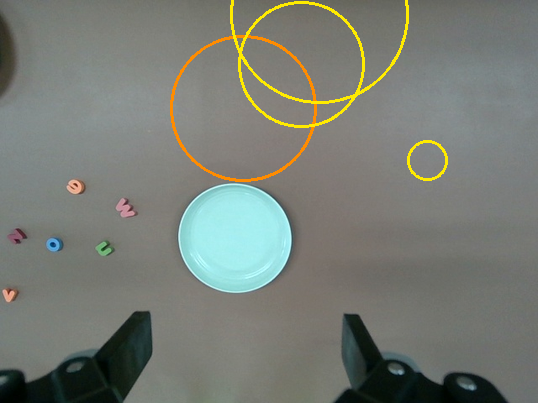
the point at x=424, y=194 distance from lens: 0.575 m.
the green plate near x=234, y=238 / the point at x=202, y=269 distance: 0.083 m.
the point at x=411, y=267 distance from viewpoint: 0.598 m.
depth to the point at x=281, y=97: 0.552 m.
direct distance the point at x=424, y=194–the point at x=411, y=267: 0.137 m.
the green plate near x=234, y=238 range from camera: 0.591 m.
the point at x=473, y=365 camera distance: 0.628 m.
